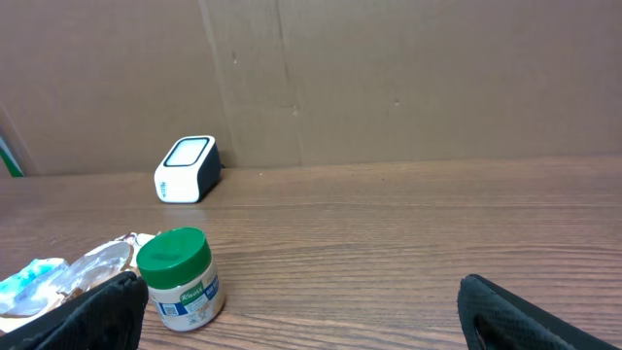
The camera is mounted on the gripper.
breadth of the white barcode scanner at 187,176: 11cm
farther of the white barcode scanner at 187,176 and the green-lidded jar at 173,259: the white barcode scanner
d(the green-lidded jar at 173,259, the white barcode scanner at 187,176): 29cm
